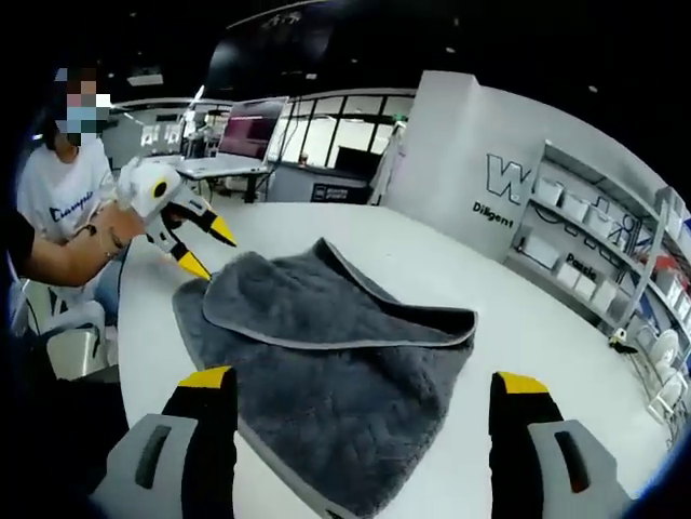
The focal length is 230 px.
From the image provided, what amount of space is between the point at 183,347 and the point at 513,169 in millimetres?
2881

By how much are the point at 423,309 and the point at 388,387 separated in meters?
0.13

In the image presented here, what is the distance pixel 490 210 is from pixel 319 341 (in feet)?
8.65

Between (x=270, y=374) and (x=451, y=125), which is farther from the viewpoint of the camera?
(x=451, y=125)

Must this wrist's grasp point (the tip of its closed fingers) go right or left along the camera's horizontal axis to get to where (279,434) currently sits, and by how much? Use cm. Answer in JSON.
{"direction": "left", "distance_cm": 7.4}

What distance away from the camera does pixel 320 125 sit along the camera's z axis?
4.15 meters

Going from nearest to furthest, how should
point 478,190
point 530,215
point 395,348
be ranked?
point 395,348, point 530,215, point 478,190

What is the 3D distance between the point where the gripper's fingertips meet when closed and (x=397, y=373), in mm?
113

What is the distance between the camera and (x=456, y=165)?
2.25m

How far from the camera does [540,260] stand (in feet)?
5.63

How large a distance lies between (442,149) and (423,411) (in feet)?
9.00

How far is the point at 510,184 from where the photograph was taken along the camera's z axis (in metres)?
2.01

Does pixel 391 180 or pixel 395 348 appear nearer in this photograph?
pixel 395 348

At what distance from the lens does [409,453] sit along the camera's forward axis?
0.471 ft

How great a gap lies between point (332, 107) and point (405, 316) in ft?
16.29

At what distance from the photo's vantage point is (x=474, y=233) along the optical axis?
2397mm

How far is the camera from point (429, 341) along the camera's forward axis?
0.856 ft

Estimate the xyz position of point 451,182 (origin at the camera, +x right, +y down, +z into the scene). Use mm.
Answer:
(1090, -1001, 2331)

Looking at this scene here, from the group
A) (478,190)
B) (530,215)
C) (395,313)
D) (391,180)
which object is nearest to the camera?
(395,313)

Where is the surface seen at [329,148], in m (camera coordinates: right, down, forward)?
(-0.535, -2.405, 4.087)

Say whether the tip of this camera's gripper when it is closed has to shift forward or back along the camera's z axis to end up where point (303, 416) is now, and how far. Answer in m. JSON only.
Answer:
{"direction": "forward", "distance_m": 0.033}

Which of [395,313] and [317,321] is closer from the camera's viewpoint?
[317,321]

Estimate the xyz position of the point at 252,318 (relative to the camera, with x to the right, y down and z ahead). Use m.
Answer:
(-0.130, 0.061, 0.259)

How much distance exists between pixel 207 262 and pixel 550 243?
109.90 inches

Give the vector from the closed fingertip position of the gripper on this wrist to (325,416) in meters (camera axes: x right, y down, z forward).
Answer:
(-0.038, 0.071, 0.038)

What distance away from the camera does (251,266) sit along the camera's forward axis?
0.33 metres

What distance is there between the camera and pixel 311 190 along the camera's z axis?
7.422 ft
